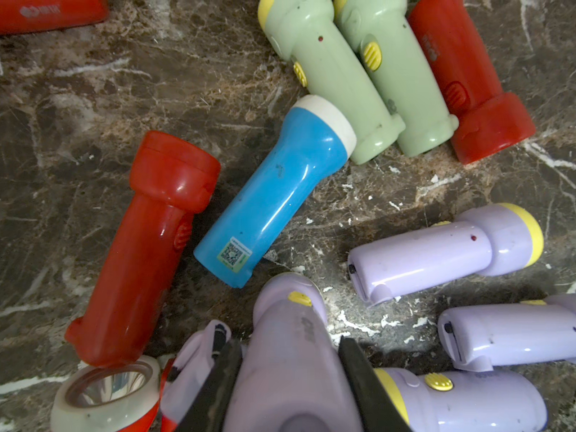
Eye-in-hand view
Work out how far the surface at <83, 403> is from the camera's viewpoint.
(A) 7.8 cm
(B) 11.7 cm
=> B
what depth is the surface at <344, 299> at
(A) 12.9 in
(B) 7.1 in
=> B
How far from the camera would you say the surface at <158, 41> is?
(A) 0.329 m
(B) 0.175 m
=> B
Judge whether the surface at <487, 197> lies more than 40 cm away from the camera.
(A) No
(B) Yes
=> A
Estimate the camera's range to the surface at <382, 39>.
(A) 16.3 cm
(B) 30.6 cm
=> A
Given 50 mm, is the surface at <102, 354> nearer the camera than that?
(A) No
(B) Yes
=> A
